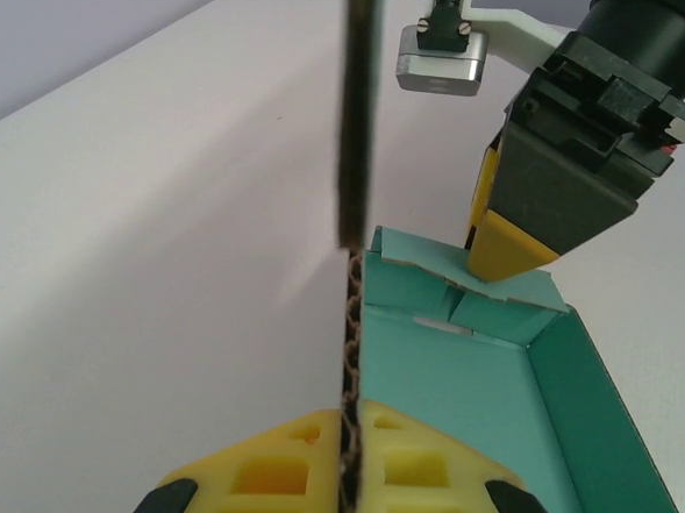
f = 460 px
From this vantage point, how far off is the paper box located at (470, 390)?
9.6 inches
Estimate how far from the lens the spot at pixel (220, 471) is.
2.6 inches
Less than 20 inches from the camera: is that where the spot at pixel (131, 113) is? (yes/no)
yes
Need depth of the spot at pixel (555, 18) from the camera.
23.0 inches
